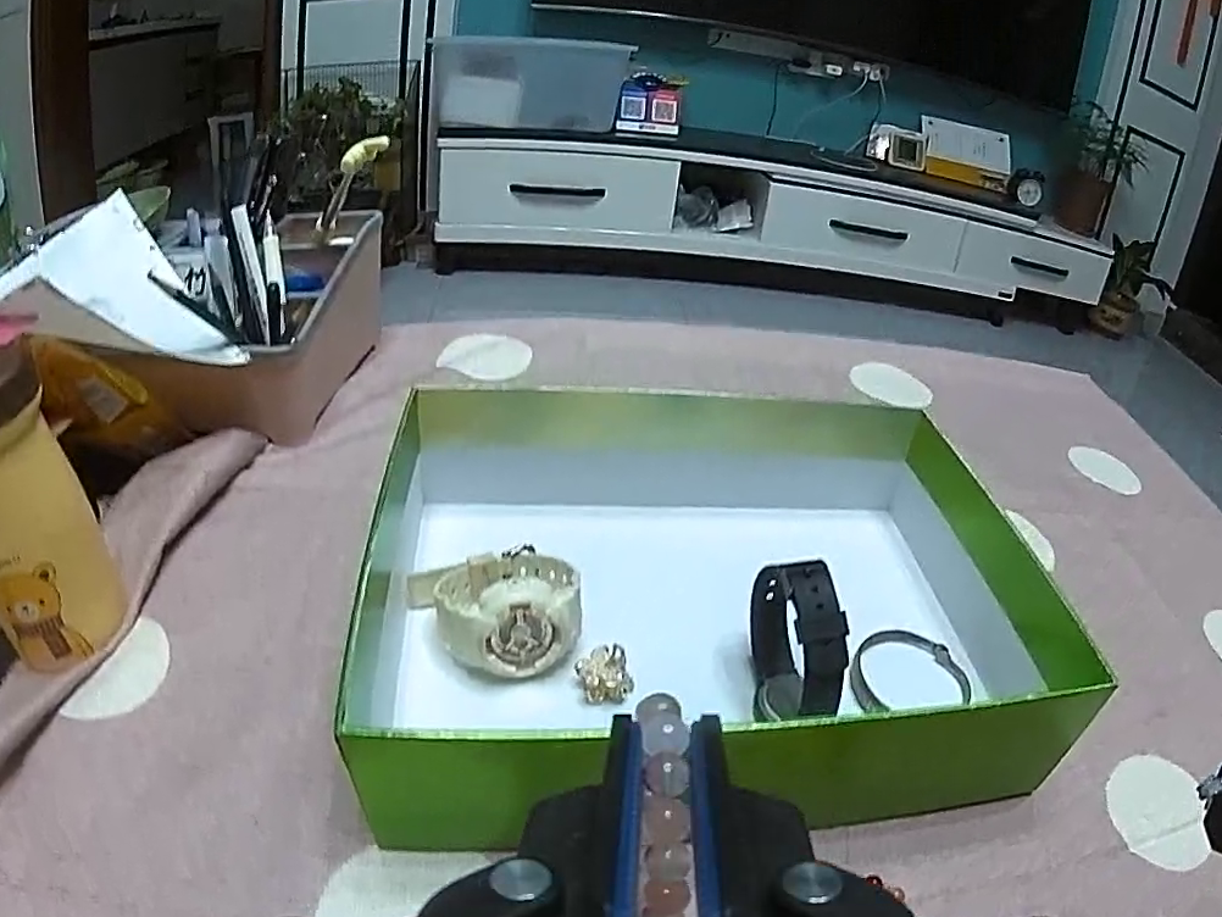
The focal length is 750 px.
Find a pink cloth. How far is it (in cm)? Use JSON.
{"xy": [82, 870], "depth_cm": 19.8}
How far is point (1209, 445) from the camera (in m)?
1.744
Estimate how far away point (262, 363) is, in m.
0.381
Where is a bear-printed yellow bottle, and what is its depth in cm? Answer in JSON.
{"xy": [27, 523], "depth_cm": 22.7}
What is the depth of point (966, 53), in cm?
173.6
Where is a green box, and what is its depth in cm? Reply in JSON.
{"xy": [705, 473], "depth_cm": 40.0}
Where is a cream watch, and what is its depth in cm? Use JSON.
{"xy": [509, 611], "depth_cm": 28.8}
